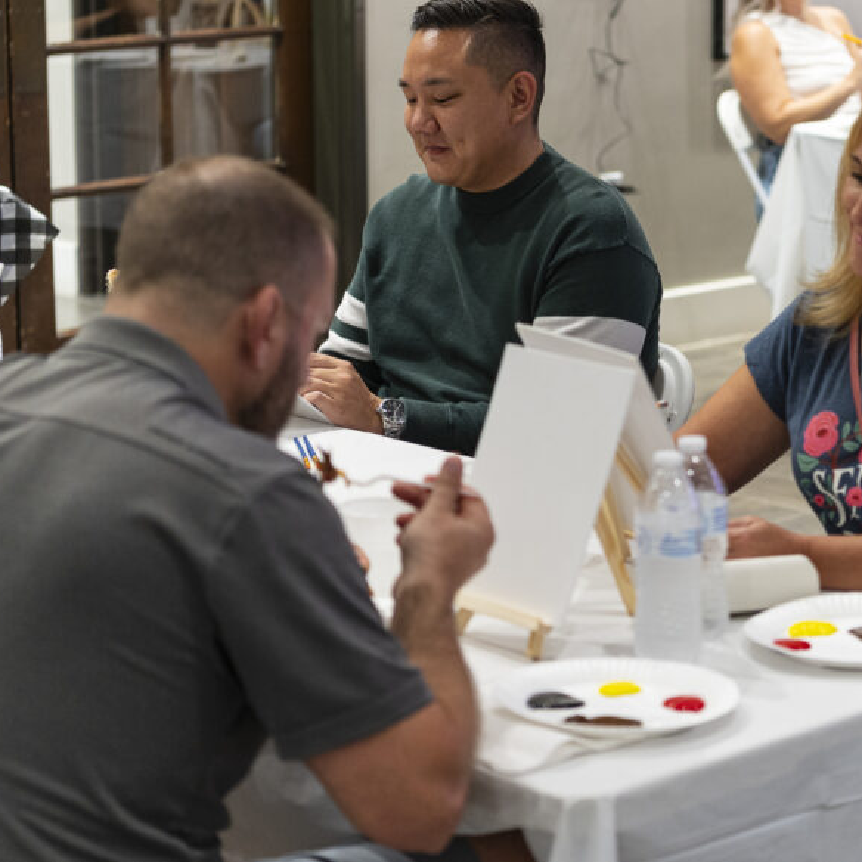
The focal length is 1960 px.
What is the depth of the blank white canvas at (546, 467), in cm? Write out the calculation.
Edge pixels: (558, 353), (483, 613)
Real size ≈ 25.5 cm
Apparent size = √((558 − 483)² + (613 − 353)²) = 271 px
Depth = focal length × real size ÷ apparent size = 1960 × 25.5 ÷ 271 = 184.4 cm
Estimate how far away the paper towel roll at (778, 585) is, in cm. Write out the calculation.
Edge pixels: (725, 588), (819, 578)
Real size ≈ 9.5 cm
Apparent size = √((819 − 725)² + (588 − 578)²) = 95 px
Depth = focal length × real size ÷ apparent size = 1960 × 9.5 ÷ 95 = 196.0 cm
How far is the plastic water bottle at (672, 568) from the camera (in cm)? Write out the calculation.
Edge pixels: (668, 449), (668, 659)
Real size ≈ 19.7 cm
Apparent size = 659 − 449 = 210 px
Depth = focal length × real size ÷ apparent size = 1960 × 19.7 ÷ 210 = 183.9 cm
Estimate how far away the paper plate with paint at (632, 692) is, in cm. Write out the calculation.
Edge pixels: (494, 695), (740, 695)
Real size ≈ 21.8 cm
Apparent size = 740 − 494 = 246 px
Depth = focal length × real size ÷ apparent size = 1960 × 21.8 ÷ 246 = 173.7 cm
